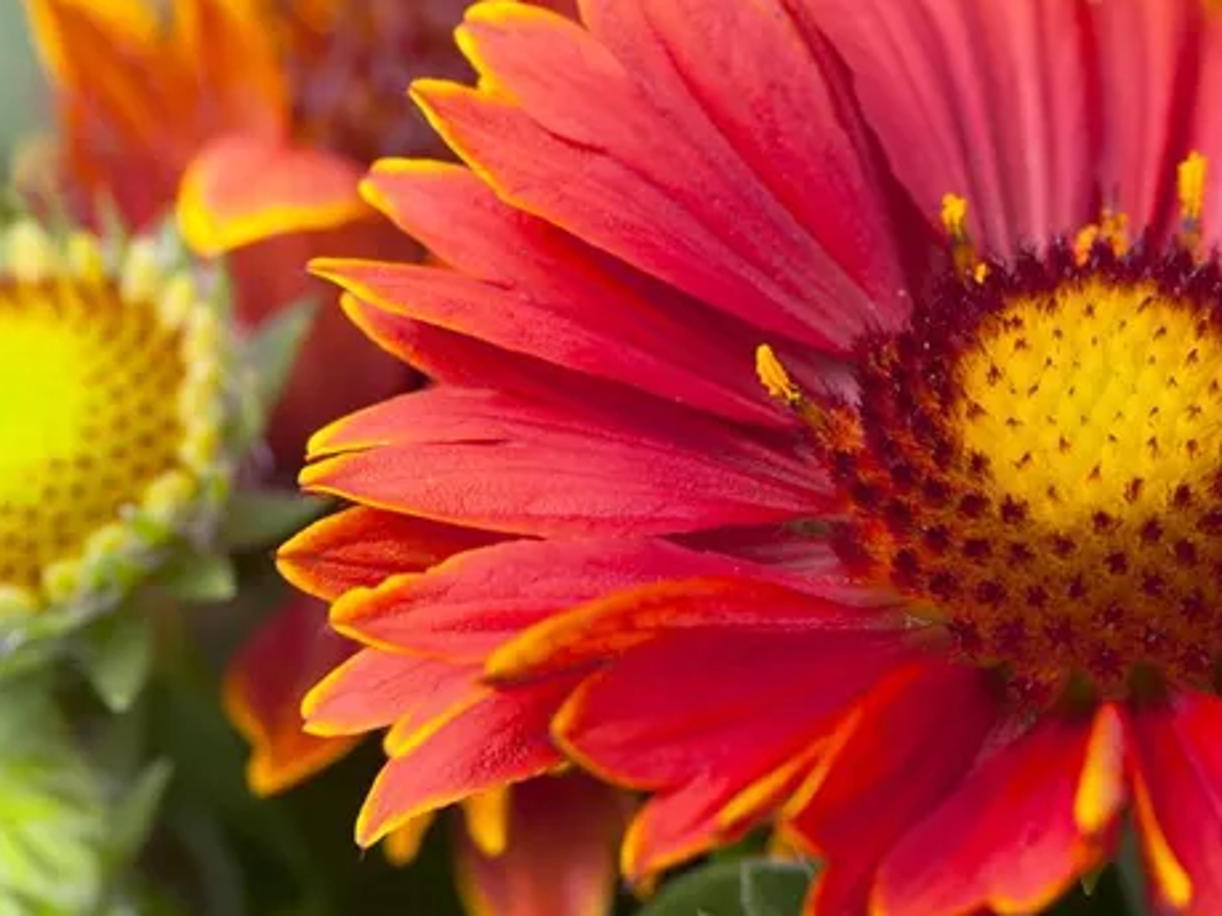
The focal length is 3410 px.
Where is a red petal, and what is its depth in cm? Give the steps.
Pixel: (547, 472)
Edges: (312, 446), (818, 493)
Span in the image = sqrt((818 - 312)^2 + (493 - 446)^2) = 508 px
Actual span ≈ 2.4 cm
Depth = focal length * actual span / span in the image = 3410 * 2.4 / 508 = 16.1 cm
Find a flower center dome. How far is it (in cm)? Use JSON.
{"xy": [1106, 467], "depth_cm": 16.6}
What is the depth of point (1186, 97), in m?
0.185
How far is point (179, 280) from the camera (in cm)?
19.6
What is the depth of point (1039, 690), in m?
0.162
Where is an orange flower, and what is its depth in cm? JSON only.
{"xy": [1103, 533], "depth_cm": 16.5}
